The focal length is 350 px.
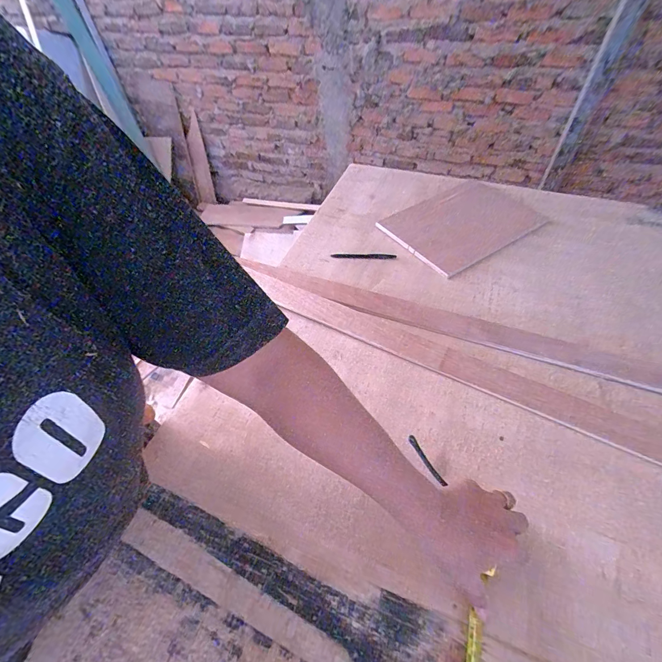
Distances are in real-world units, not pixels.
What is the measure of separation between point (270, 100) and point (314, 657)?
80.24 inches

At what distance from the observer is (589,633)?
1.252 feet

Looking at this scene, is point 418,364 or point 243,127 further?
point 243,127

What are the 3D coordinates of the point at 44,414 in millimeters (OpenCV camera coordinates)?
(-168, 49, 204)

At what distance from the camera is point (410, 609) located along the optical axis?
1.322ft

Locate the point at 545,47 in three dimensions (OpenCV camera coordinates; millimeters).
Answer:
(826, -1092, 1340)

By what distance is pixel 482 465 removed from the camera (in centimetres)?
49.8

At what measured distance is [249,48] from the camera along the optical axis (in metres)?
1.58

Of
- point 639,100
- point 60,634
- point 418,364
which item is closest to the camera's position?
point 60,634

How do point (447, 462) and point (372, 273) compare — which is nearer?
point (447, 462)

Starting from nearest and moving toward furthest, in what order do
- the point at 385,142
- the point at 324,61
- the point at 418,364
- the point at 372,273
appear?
1. the point at 418,364
2. the point at 372,273
3. the point at 324,61
4. the point at 385,142

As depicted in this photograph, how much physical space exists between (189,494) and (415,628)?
32.6cm

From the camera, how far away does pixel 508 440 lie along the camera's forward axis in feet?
1.71

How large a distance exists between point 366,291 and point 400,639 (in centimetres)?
53.9

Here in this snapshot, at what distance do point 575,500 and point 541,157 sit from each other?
5.609ft

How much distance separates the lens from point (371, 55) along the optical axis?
1446 mm

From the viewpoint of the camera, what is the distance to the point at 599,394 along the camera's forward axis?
0.55 m

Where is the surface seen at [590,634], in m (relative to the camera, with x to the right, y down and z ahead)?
(0.284, 0.333, 0.381)

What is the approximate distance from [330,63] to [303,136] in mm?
362

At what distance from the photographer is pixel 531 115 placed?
5.000 ft

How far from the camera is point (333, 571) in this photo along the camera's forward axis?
0.43 metres

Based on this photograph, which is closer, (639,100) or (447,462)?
(447,462)

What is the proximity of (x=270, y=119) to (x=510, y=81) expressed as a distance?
1.12 metres
